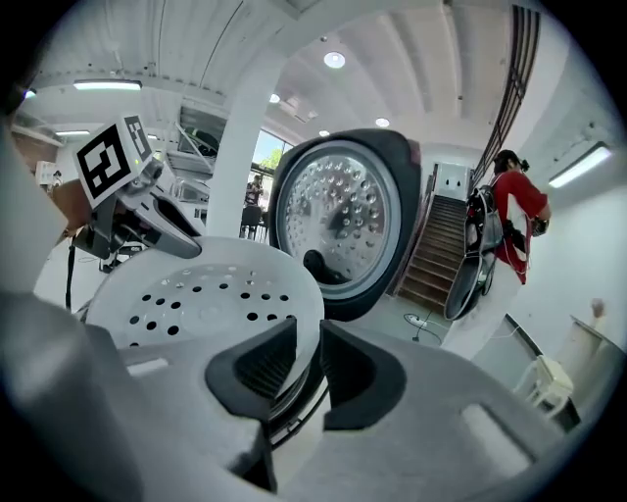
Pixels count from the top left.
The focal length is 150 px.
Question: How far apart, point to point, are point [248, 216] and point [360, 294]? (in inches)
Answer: Looks like 117.3 inches.

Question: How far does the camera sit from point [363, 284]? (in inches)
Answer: It's about 6.7 inches away.

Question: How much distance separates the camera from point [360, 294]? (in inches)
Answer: Close to 6.8 inches.

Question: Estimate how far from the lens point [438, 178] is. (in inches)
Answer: It's roughly 158.2 inches from the lens.

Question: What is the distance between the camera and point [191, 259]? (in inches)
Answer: About 6.1 inches.

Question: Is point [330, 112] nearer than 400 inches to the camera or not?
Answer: yes

